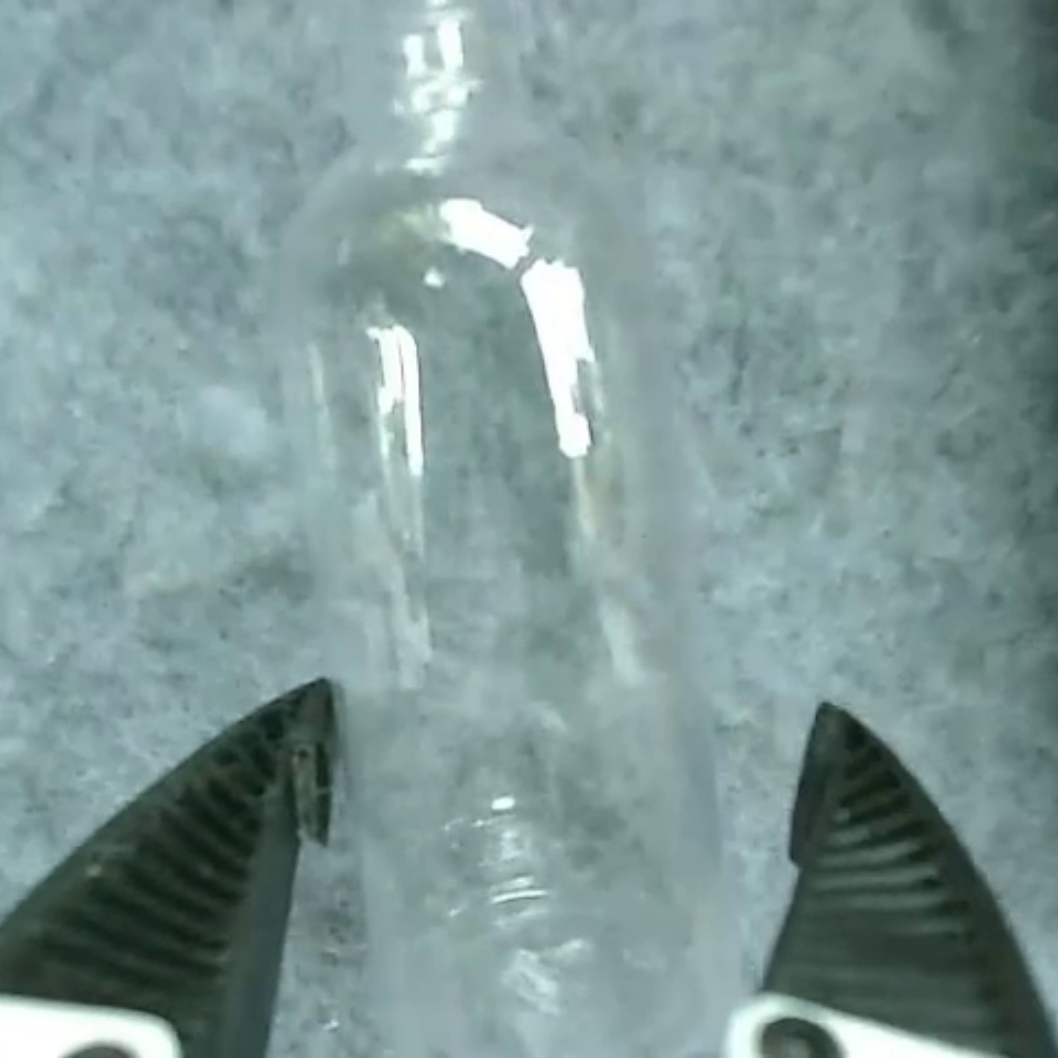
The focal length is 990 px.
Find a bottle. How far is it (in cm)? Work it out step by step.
Position in the image: (481, 384)
Edge pixels: (317, 553), (684, 511)
Size in the image = √((684 − 317)² + (553 − 511)²) = 369 px
Actual size ≈ 4.9 cm
Depth = focal length × actual size / size in the image = 990 × 4.9 / 369 = 13.1 cm
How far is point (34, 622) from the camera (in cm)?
12.8
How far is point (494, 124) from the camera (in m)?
0.126
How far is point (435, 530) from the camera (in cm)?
13.0
